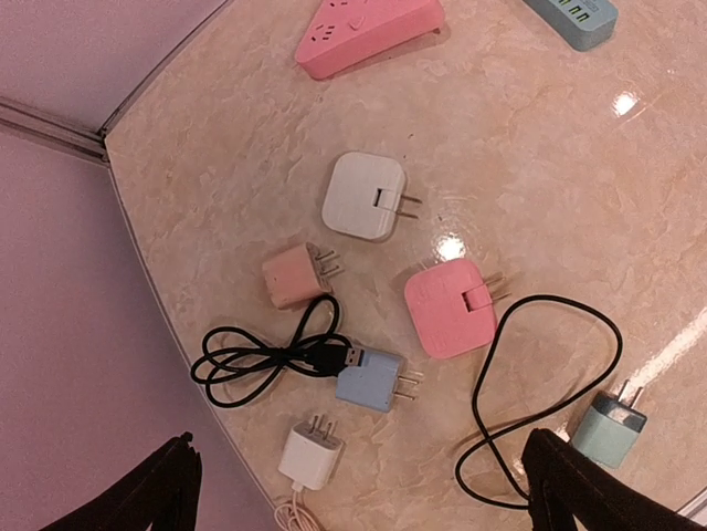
[request] If the pink plug at <450, 299> were slid to the small white plug at <313, 450>, which way would it move in the image, down or up?
[reply] down
[request] Which way must the pink plug at <450, 299> move to reach the small white plug at <313, 450>, left or right?
[reply] left
[request] Say the robot moves its gripper 80 millimetres forward in the direction it's pointing. Would the fingertips end up past where they'd be level with the small white plug at <313, 450>?
[reply] no
